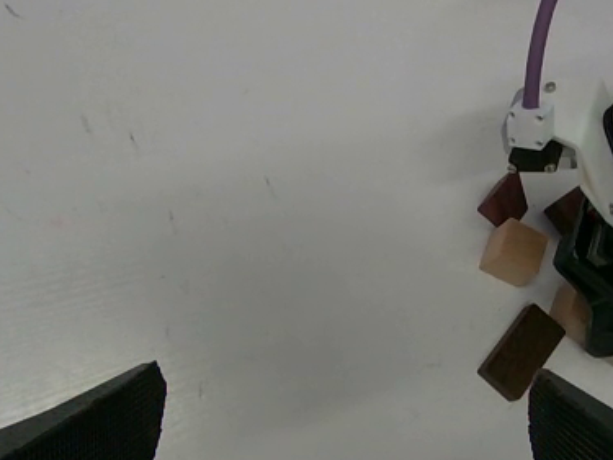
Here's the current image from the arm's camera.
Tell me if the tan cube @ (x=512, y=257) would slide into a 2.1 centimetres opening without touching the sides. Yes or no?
No.
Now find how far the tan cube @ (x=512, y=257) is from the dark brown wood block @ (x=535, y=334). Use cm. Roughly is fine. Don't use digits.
Five centimetres.
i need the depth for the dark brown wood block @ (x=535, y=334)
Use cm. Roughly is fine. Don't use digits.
Forty-one centimetres.
